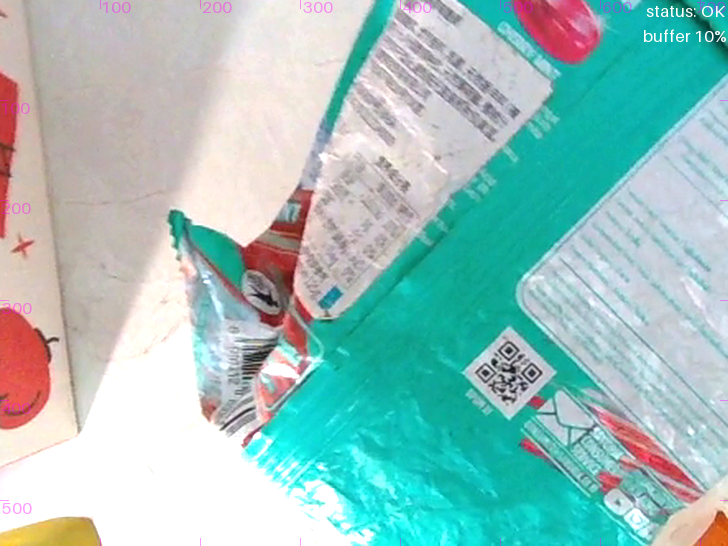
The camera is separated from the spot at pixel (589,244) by 10.8 cm.
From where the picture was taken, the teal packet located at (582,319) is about 10.8 cm away.
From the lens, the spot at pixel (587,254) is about 10.8 cm away.
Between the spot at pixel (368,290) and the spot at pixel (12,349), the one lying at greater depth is the spot at pixel (12,349).
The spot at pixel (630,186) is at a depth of 10.7 cm.
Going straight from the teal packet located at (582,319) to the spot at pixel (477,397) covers 2.3 cm.
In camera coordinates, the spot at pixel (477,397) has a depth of 11.3 cm.
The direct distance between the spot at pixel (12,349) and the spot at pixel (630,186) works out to 17.9 cm.
